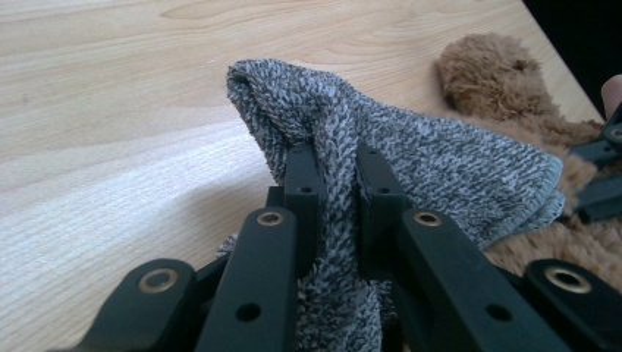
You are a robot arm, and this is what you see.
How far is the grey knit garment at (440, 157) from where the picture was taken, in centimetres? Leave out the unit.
11.9
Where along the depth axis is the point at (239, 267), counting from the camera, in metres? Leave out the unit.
0.061
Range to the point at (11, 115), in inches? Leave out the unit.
5.5
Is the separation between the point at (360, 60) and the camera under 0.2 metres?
Nope.
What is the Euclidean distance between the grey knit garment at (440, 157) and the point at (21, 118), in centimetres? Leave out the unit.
18.1
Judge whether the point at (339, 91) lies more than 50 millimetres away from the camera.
Yep.
